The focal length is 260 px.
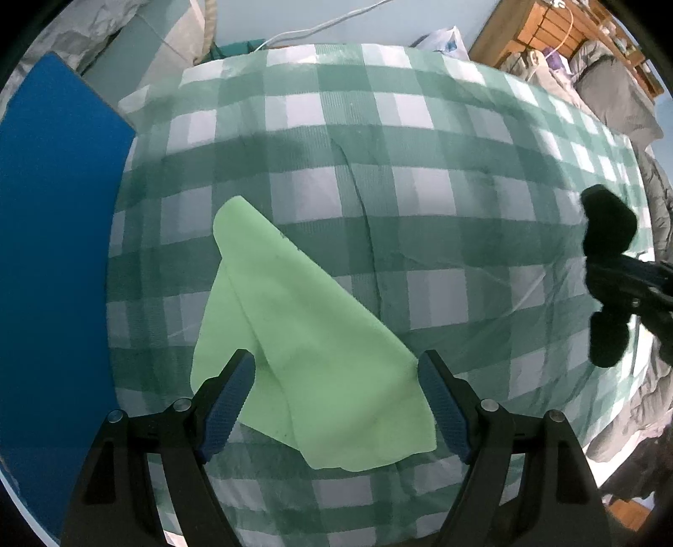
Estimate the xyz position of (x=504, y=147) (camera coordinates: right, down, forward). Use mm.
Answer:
(121, -96, 134)

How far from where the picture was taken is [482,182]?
132 millimetres

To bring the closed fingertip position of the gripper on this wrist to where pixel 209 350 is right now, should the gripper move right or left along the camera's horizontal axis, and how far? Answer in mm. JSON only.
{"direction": "left", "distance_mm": 65}

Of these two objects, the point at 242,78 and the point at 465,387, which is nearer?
the point at 465,387

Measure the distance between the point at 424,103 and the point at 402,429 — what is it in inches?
7.85

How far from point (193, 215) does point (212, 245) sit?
0.072ft

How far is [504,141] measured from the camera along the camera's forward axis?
0.134m

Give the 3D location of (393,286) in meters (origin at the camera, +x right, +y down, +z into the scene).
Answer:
(0.029, 0.002, 0.127)

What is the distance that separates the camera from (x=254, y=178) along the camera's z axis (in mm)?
126

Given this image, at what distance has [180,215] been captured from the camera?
0.404 feet

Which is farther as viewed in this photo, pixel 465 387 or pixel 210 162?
pixel 210 162

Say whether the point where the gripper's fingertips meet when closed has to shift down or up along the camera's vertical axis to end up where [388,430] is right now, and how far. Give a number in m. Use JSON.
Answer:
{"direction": "down", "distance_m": 0.045}

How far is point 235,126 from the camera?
12.6 centimetres

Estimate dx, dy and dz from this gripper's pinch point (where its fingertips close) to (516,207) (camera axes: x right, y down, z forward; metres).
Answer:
(0.119, -0.084, 0.002)

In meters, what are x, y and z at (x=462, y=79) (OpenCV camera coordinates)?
(0.099, -0.158, 0.135)

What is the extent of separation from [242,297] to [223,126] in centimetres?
10.5

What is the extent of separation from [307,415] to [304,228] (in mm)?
95

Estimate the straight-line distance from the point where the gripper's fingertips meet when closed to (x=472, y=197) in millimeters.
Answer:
118

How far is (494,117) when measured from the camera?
135mm

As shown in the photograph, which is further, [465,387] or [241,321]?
[241,321]

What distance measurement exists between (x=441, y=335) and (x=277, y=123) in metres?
0.151

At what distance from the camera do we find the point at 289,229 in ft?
0.412

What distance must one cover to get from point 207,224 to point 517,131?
0.227 m

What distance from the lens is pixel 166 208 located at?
0.402 feet

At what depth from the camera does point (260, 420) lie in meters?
0.121
